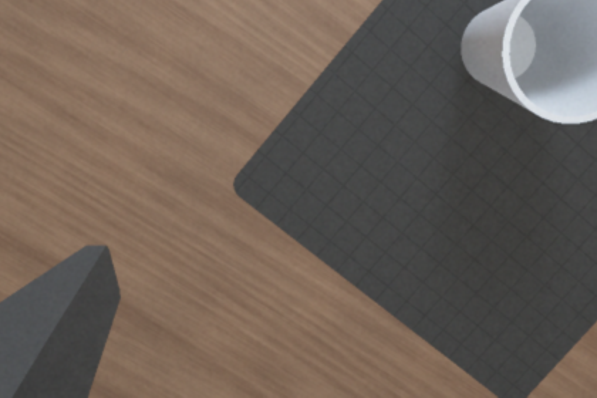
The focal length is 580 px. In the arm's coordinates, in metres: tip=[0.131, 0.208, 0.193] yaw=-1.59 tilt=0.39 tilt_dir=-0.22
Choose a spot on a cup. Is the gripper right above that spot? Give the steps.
Cup: pixel (562, 46)
Spot straight below the gripper: (308, 115)
Gap right in the image ≈ 0.141 m
Gap up in the image ≈ 0.042 m
Image right, in the arm's axes = (cos(yaw), sin(yaw)) = (cos(-1.59), sin(-1.59)) = (-0.019, -1.000)
Image up, in the arm's axes = (-sin(yaw), cos(yaw)) = (1.000, -0.019)
Move = gap right × image right + gap up × image up = 0.141 × (-0.019, -1.000) + 0.042 × (1.000, -0.019) = (0.039, -0.142) m
Target = tip + move = (0.131, 0.208) + (0.039, -0.142) = (0.170, 0.066) m
Distance to move = √(0.039² + (-0.142)²) = 0.147 m
Lined up (within 0.02 m)? 0.147 ≥ 0.02, so no
